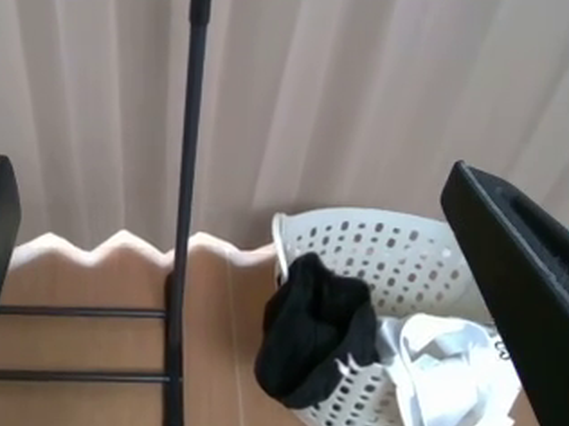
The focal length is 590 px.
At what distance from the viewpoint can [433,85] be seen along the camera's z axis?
1.227m

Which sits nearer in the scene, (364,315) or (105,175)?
(364,315)

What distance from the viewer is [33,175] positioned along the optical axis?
122.6 centimetres

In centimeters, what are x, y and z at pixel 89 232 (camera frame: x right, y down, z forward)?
(-46.6, 4.8, 134.8)

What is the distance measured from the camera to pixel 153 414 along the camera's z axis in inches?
45.08

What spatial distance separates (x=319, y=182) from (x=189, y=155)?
0.537 m

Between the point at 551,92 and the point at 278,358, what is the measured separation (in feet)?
2.627

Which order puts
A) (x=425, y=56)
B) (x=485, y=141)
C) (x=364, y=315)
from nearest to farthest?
(x=364, y=315)
(x=425, y=56)
(x=485, y=141)

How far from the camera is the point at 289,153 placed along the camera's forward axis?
4.274ft

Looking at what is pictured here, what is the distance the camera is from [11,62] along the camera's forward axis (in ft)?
3.398

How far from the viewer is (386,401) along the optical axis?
3.284 feet

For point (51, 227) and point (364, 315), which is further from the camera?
point (51, 227)

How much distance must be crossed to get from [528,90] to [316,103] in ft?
1.400

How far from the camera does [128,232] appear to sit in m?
1.432

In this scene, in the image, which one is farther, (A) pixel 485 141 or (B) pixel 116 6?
(A) pixel 485 141

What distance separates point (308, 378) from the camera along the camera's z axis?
2.899ft

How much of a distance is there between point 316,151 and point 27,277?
0.734m

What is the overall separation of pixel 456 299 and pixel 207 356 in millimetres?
526

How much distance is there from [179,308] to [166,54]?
490mm

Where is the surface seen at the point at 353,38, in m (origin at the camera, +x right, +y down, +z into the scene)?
(0.126, -0.328, 1.131)

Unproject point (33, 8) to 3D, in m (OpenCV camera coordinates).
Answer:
(-0.438, -0.361, 0.966)

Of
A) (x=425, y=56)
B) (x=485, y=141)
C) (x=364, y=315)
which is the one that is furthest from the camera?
(x=485, y=141)

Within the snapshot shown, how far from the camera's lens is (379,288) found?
1347 mm
